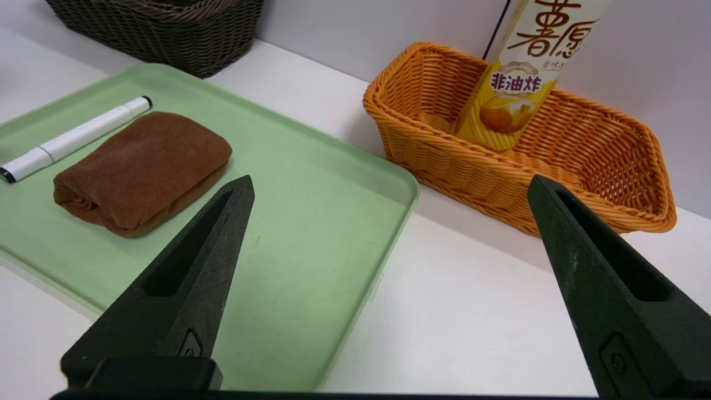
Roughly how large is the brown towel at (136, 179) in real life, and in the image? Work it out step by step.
Physical size: about 12.6 cm
Edges: (82, 218), (208, 129)
Apparent size = sqrt((208 - 82)^2 + (218 - 129)^2) = 154 px
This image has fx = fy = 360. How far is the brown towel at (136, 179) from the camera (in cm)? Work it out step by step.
Distance = focal length * physical size / apparent size = 360 * 12.6 / 154 = 29.5 cm
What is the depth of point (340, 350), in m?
0.26
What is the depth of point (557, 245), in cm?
10.0
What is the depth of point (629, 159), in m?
0.39
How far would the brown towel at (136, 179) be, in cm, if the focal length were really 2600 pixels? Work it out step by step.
Distance = focal length * physical size / apparent size = 2600 * 12.6 / 154 = 212.7 cm
